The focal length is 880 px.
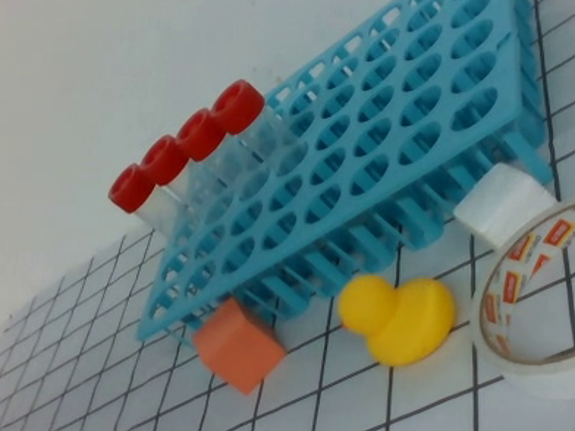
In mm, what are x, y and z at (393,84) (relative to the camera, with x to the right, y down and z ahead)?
(59, -73, 495)

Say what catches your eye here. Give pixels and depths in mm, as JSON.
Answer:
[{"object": "blue rack", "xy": [386, 179], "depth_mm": 438}]

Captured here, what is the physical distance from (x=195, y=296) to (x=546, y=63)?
237mm

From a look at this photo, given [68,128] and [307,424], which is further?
[68,128]

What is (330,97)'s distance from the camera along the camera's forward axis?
54.4 cm

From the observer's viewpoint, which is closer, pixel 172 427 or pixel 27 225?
pixel 172 427

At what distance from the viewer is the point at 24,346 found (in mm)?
794

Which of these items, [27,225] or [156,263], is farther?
[27,225]

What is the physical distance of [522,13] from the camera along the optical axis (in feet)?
1.706

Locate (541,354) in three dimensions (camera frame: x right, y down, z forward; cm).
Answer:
(10.5, 5.7, 36.2)

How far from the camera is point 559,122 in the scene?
45.5cm

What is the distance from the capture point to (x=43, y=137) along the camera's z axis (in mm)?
761

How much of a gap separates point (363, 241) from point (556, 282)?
113mm

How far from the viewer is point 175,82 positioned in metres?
0.707

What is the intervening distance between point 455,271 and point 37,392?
0.408 meters

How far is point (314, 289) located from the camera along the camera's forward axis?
498 mm

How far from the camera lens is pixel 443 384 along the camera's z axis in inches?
15.32

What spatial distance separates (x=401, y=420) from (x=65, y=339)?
0.415 metres
